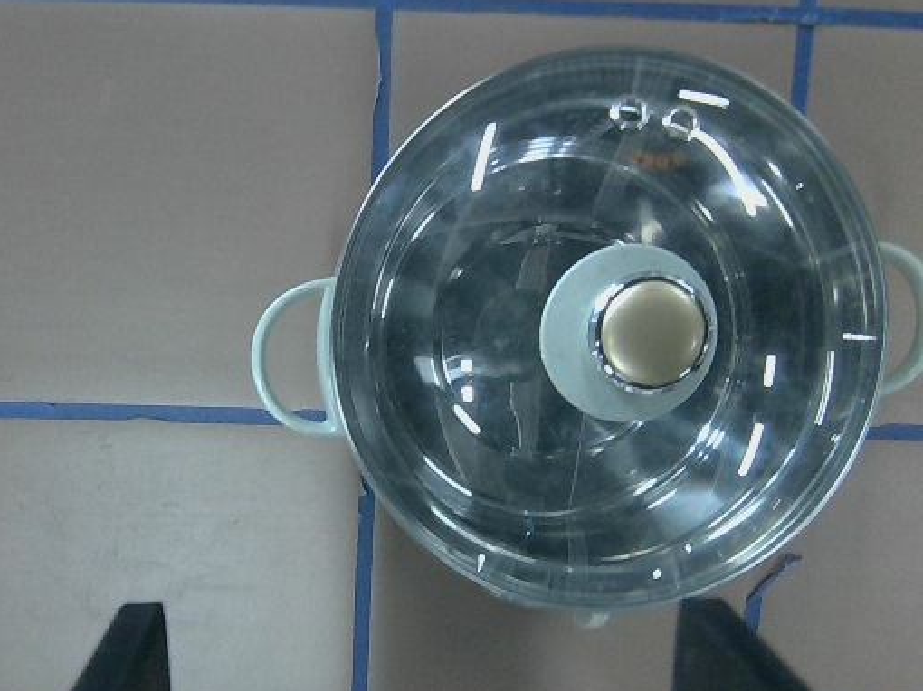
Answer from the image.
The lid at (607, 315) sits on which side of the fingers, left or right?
right
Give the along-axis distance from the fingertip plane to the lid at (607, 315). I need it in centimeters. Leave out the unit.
15.9
